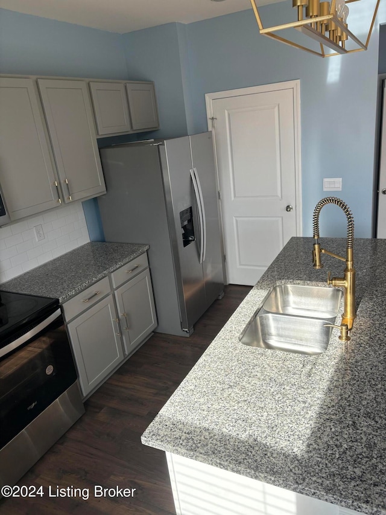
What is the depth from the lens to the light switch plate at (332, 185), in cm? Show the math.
Opposite edges: (322, 184), (342, 184)
Actual size parallel to the image plane: about 18.1 cm
Apparent size = 342 - 322 = 20 px
Focal length: about 390 px
Depth = focal length * actual size / apparent size = 390 * 18.1 / 20 = 353.0 cm
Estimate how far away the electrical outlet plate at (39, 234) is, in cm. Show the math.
Opposite edges: (37, 225), (41, 240)
Actual size parallel to the image plane: about 12.1 cm
Apparent size = sqrt((41 - 37)^2 + (240 - 225)^2) = 16 px
Depth = focal length * actual size / apparent size = 390 * 12.1 / 16 = 294.9 cm
